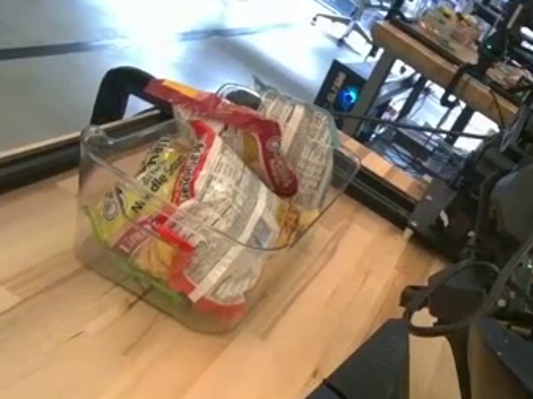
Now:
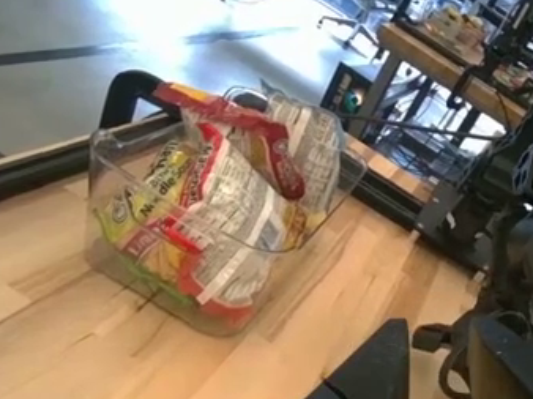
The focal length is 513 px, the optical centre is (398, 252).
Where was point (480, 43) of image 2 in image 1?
[474, 41]
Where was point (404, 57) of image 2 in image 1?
[398, 55]
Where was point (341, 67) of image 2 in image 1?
[335, 64]
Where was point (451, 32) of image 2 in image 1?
[446, 30]
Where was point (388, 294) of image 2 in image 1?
[382, 292]
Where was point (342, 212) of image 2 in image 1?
[336, 209]
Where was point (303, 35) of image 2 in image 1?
[297, 32]
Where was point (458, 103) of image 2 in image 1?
[452, 101]
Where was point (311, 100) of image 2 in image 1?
[304, 97]
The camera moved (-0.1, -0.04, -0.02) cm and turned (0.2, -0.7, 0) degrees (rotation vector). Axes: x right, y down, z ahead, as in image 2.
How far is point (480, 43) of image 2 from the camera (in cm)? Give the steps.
In image 1: (474, 41)
Lens distortion: small
With the camera's turn undone = (474, 41) rotated by (-0.2, 0.7, 0) degrees = (480, 43)
Shift in x = 480 - 480 = 0 px, too small to triangulate
Depth by eye ≈ 223.9 cm
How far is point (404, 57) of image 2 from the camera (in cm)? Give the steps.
In image 1: (398, 55)
Lens distortion: small
With the camera's turn undone = (398, 55) rotated by (-0.2, 0.7, 0) degrees = (404, 57)
Shift in x = 404 - 404 = 0 px, too small to triangulate
Depth by eye ≈ 194.3 cm
